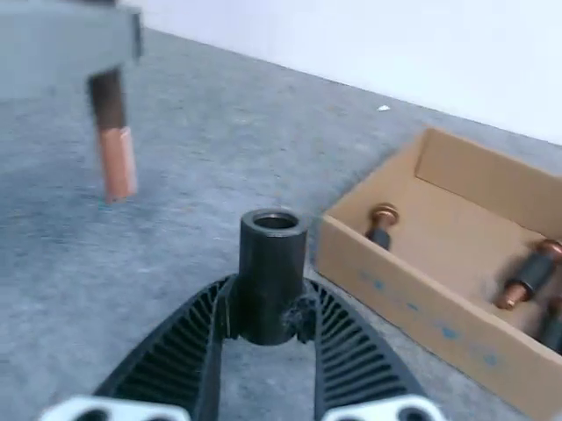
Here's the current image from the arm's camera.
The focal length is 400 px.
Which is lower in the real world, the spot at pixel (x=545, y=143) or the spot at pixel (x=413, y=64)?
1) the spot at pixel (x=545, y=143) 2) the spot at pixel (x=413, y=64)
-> 1
